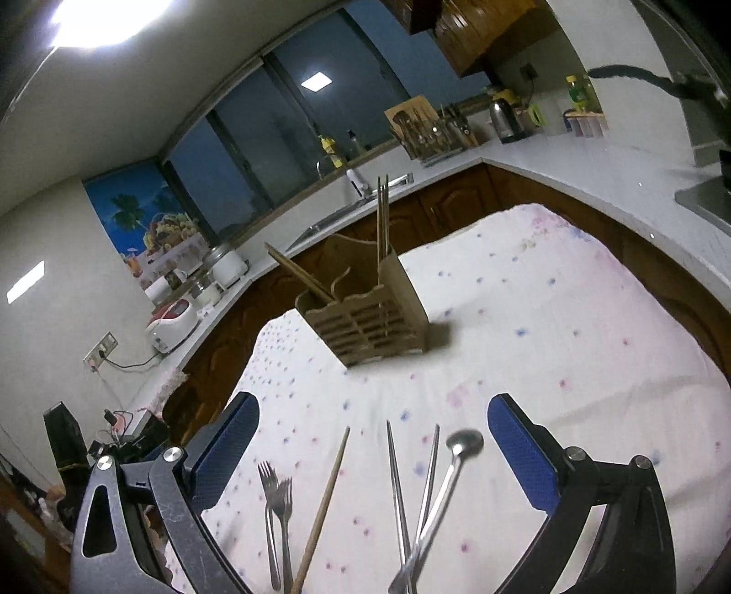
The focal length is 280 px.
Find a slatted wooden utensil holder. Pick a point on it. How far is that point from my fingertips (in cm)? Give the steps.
Where the fingertips would meet: at (373, 390), depth ≈ 12.9 cm
Slatted wooden utensil holder: at (371, 318), depth ≈ 37.8 cm
Ahead = object depth − fingertip depth = 37.8 − 12.9 = 24.9 cm
Right of the fingertips ≈ 0.0 cm
Down from the fingertips ≈ -2.9 cm
Straight-line distance = √(ahead² + right² + down²) = √(24.9² + 0.0² + (-2.9)²) = 25.1 cm
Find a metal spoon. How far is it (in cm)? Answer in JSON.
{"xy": [465, 444], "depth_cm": 24.1}
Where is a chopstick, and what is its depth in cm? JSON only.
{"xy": [315, 531], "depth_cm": 23.3}
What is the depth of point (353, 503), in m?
0.25
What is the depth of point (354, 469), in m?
0.29
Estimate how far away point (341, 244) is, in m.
0.39
